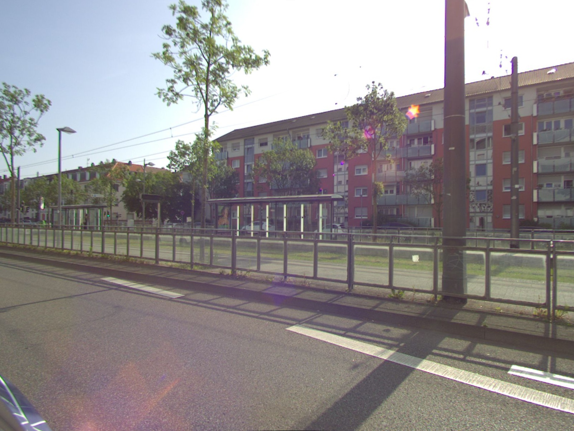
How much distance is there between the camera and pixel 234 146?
57.5 metres

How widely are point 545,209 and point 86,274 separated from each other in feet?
127

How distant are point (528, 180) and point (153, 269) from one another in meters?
36.5

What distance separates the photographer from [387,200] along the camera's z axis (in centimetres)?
4160

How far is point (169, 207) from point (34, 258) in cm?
5714

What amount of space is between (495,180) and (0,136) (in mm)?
39107

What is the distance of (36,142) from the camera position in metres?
19.4

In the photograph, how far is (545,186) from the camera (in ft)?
111

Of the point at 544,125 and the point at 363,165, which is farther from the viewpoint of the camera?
the point at 363,165

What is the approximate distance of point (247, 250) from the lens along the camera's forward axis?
1923 centimetres

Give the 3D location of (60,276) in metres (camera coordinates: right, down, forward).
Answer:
(-5.79, 1.52, 9.27)

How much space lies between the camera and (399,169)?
4730 centimetres

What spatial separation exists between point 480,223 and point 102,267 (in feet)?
137

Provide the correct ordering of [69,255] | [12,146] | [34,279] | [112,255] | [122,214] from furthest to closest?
[122,214]
[12,146]
[69,255]
[112,255]
[34,279]

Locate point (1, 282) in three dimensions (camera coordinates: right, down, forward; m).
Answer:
(-6.74, 1.54, 8.58)

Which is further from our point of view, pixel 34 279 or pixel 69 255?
pixel 69 255

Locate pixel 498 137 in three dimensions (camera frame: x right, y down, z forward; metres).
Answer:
(21.08, -7.53, 35.34)

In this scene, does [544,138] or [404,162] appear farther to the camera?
[404,162]

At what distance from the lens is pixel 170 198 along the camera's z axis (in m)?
64.5

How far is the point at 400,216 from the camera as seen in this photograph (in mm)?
40984

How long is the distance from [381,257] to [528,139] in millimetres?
28070

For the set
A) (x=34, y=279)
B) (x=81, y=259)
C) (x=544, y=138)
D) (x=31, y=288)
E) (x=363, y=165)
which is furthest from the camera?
(x=363, y=165)

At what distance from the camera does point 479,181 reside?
128 feet
